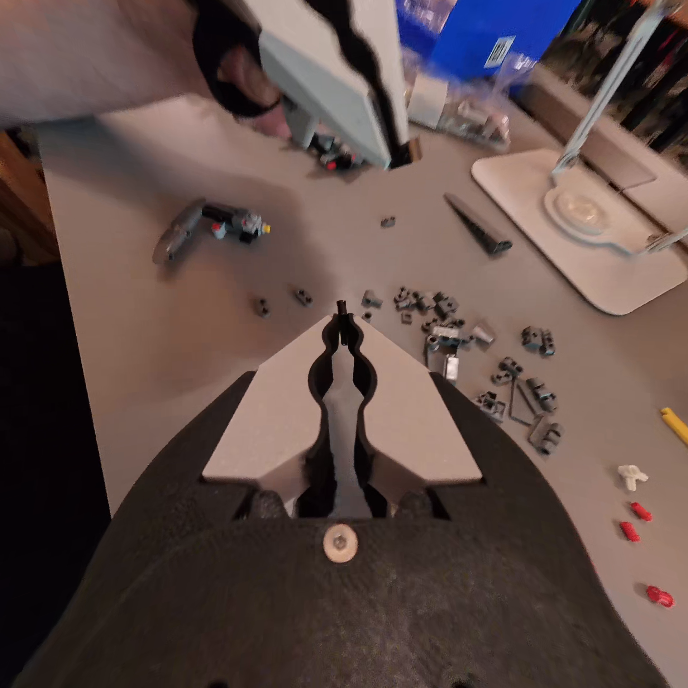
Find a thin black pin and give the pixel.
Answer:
[342, 311]

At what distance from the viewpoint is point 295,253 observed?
0.770 ft

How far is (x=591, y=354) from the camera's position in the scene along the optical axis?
9.54 inches

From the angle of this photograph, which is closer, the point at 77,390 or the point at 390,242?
the point at 77,390

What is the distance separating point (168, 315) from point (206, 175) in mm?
145

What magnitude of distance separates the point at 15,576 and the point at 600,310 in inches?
18.21

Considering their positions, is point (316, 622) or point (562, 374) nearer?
point (316, 622)

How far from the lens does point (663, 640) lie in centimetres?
15.7

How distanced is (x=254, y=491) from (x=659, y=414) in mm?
314

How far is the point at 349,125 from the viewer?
4.64 inches

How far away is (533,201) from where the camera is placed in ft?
1.06

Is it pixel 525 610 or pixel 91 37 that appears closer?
pixel 525 610

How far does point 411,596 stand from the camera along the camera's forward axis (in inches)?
1.72

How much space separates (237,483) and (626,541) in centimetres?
24.6

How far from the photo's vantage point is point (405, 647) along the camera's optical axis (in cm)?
3.9

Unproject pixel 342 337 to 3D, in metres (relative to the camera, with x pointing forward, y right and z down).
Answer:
(0.138, -0.001, -0.003)

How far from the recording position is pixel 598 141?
43.1cm

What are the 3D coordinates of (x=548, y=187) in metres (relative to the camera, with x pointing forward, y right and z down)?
(0.342, 0.243, -0.186)
